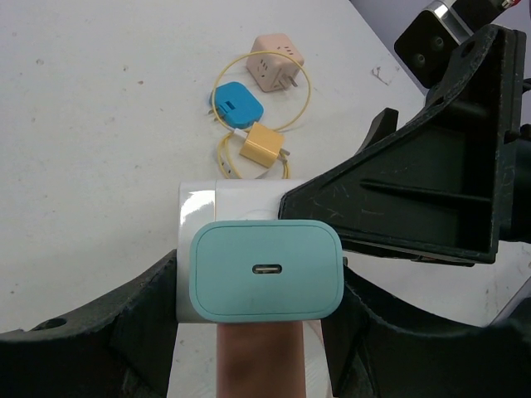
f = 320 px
### How far off is the yellow plug from the hand's fingertips?
0.246m

